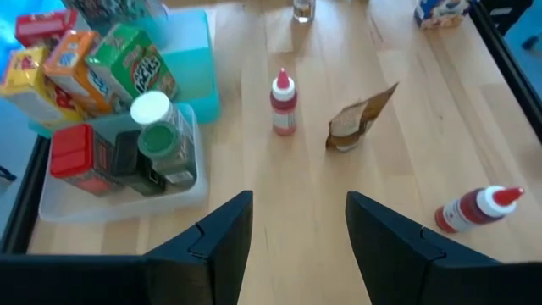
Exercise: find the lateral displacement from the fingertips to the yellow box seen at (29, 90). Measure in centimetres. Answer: left: 28.8 centimetres
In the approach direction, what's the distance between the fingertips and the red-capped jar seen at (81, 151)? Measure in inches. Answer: roughly 8.0 inches
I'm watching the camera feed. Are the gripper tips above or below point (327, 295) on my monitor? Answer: above
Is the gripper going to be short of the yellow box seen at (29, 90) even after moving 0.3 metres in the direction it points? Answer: no
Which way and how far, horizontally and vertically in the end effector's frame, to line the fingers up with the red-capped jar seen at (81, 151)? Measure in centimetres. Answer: left: 23.6 centimetres, down: 4.9 centimetres
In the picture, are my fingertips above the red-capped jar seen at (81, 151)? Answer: no
